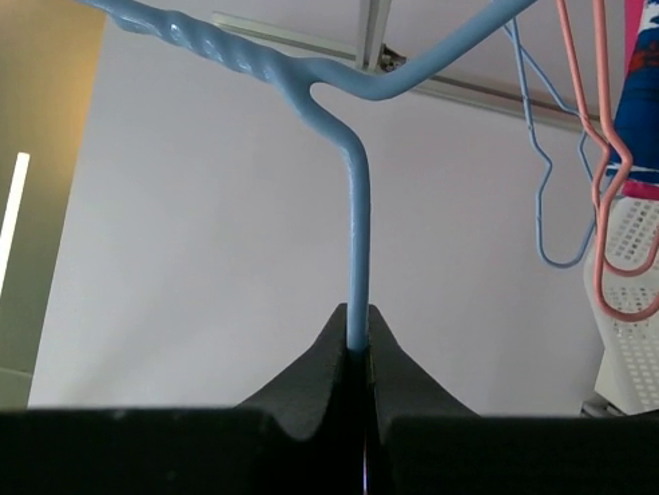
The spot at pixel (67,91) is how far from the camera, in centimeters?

about 93.6 cm

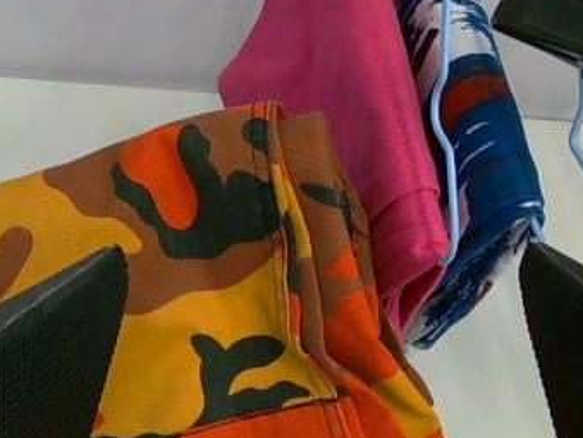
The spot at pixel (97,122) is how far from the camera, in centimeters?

about 68.5 cm

